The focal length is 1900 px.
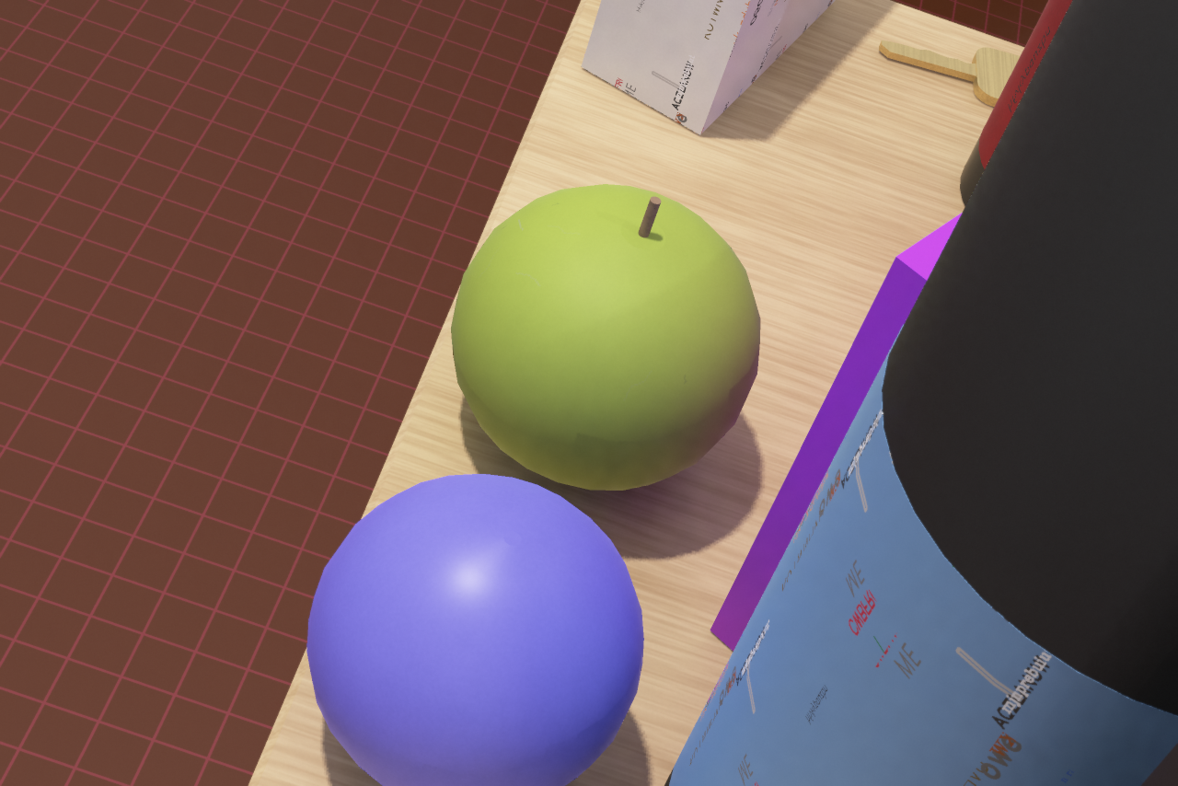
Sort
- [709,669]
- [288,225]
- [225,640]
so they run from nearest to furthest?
[709,669] → [225,640] → [288,225]

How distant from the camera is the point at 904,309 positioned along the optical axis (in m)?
0.357

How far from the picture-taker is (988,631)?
0.254 metres

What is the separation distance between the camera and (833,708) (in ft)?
0.937

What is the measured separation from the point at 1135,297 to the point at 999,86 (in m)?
0.413

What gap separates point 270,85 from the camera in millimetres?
2012

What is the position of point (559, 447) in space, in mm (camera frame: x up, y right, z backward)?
(-12, -7, -423)

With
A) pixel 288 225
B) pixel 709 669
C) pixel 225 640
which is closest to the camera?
pixel 709 669

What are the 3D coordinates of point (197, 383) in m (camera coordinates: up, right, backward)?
(0.009, -0.352, -1.708)

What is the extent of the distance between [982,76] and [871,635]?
37.8 cm

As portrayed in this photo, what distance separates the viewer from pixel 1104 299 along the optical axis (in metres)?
0.221

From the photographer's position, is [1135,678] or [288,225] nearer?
[1135,678]

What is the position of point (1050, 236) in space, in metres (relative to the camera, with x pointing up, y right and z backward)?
(0.019, 0.055, -0.228)

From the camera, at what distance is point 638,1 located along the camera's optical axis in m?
0.547

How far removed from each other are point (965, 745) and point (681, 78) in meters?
0.322

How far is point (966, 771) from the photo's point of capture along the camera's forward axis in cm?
26.9

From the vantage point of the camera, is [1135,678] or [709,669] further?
[709,669]

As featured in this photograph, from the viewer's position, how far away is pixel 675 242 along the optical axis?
42.5 centimetres

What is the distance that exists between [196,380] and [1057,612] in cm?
152.3

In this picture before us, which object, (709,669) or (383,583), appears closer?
(383,583)

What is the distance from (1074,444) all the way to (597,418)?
194 mm

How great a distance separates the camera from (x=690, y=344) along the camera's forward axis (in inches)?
16.39

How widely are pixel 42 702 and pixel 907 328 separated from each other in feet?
4.242
